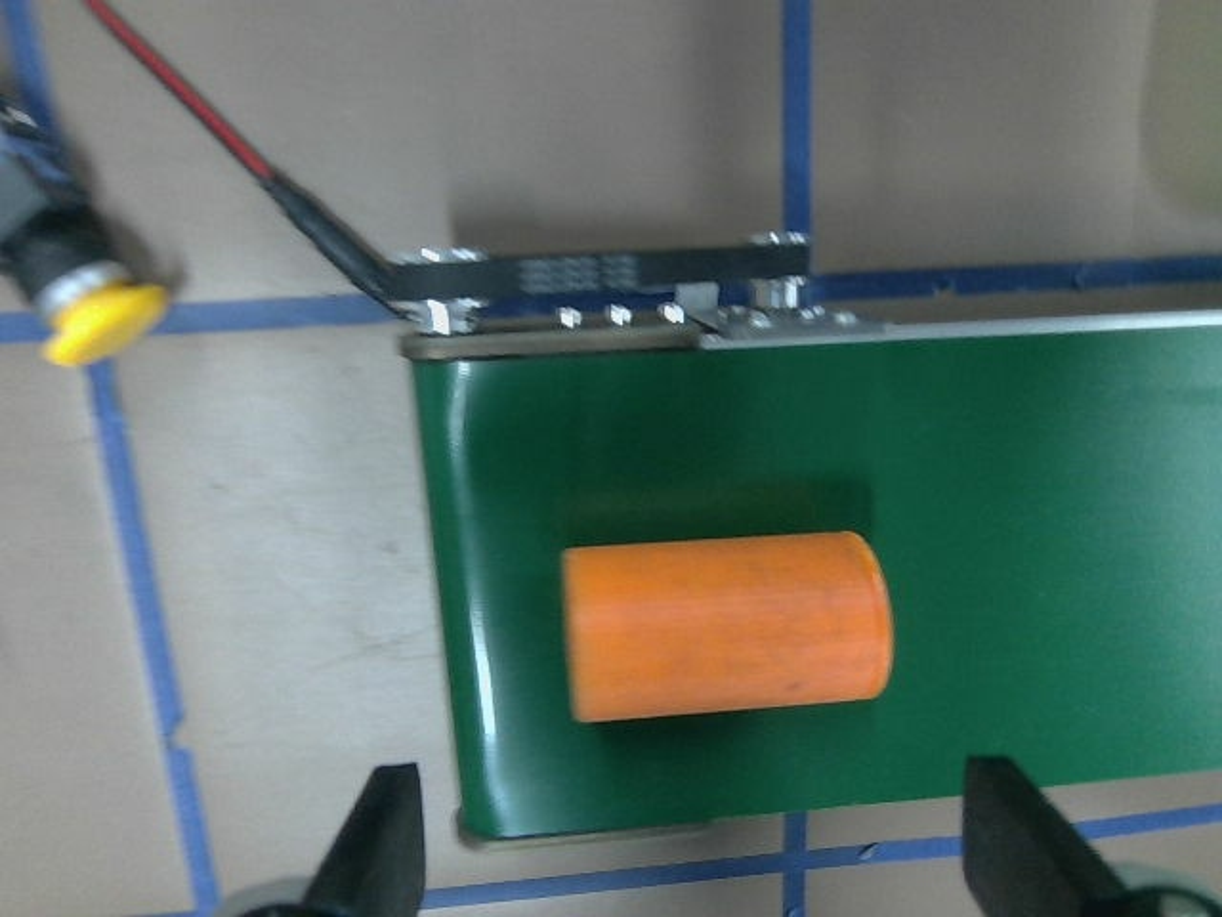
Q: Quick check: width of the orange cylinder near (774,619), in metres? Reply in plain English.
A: Best guess: 0.045 m.
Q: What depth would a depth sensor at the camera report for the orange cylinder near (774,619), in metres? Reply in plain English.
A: Close to 0.226 m.
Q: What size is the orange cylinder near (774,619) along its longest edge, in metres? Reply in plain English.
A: Looks like 0.084 m.
